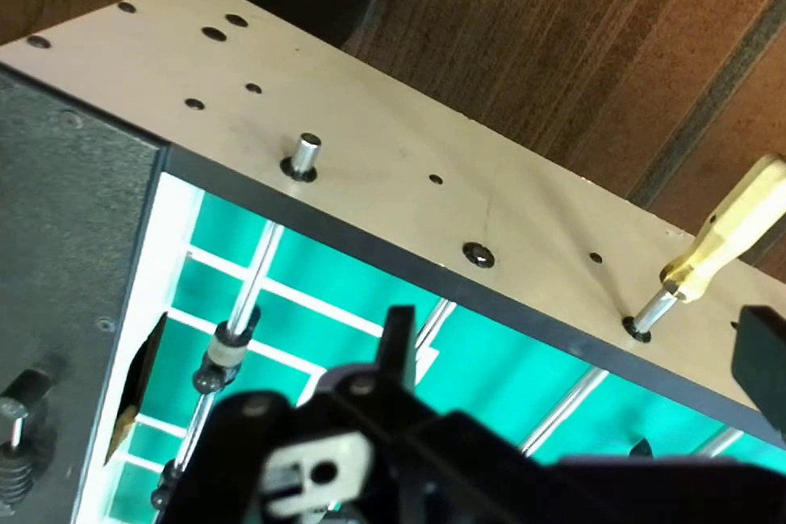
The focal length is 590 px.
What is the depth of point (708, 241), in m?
0.41
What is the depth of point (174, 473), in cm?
60.7
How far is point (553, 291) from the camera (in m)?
0.46
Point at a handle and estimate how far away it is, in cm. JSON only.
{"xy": [771, 186], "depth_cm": 39.0}
